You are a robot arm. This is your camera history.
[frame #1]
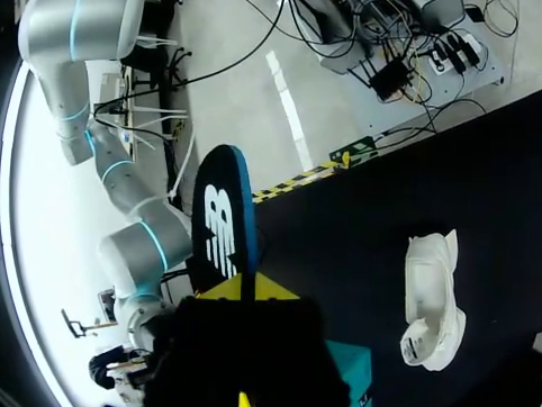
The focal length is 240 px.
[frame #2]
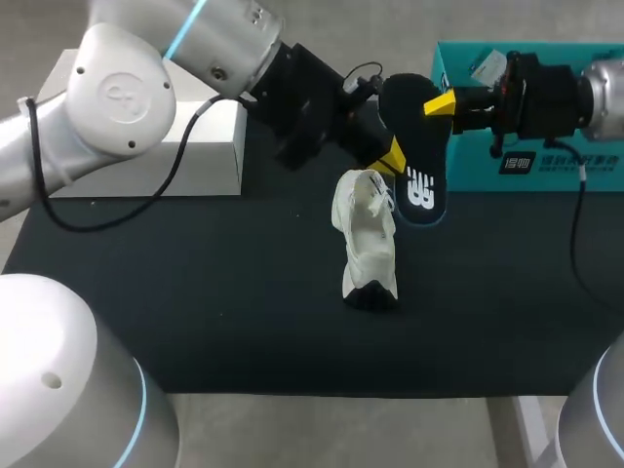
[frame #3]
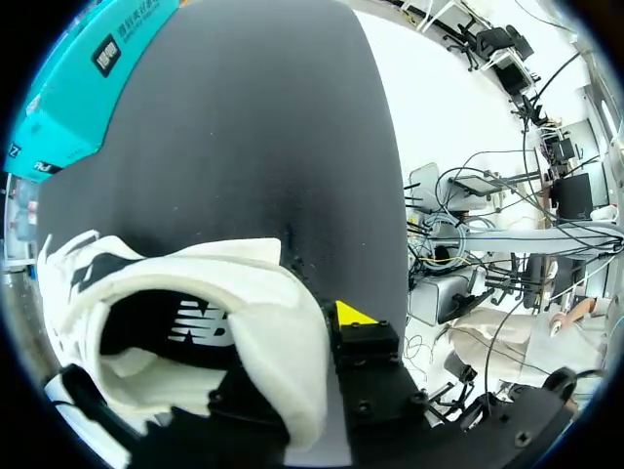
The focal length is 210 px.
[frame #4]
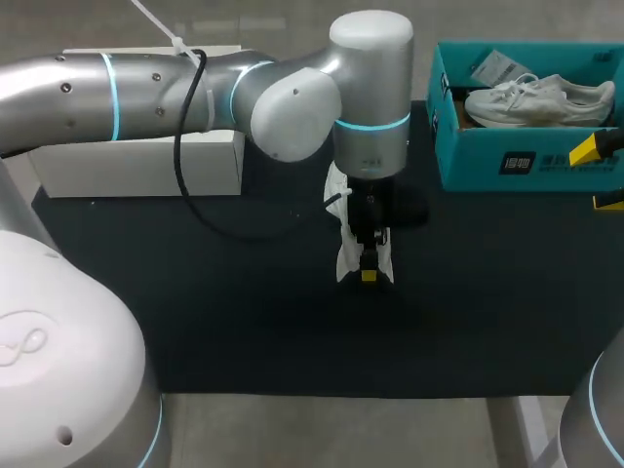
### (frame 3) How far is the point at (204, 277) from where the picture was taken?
By my estimate, the point at (204, 277) is 7.0 centimetres from the camera.

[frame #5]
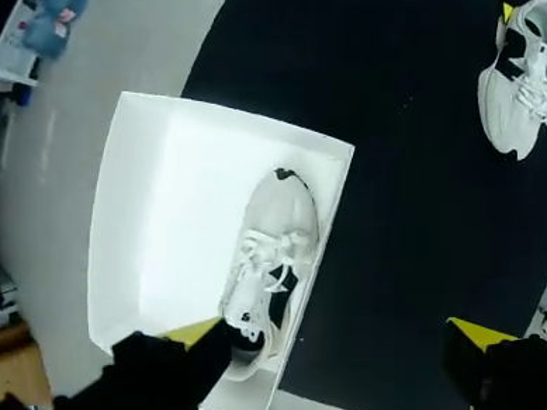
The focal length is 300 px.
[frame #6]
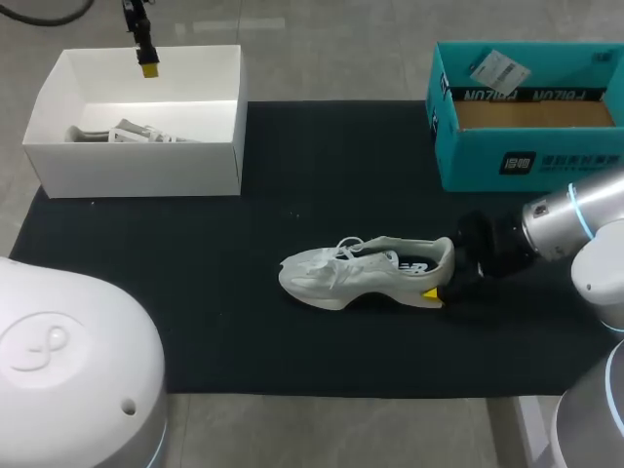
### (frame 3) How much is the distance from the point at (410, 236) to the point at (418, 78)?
The distance of the point at (410, 236) from the point at (418, 78) is about 142.2 centimetres.

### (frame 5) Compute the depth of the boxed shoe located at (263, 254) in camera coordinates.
The boxed shoe located at (263, 254) lies at roughly 36.2 centimetres from the camera.

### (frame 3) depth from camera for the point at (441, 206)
Along the camera's viewing axis, the point at (441, 206) is 78.2 centimetres out.

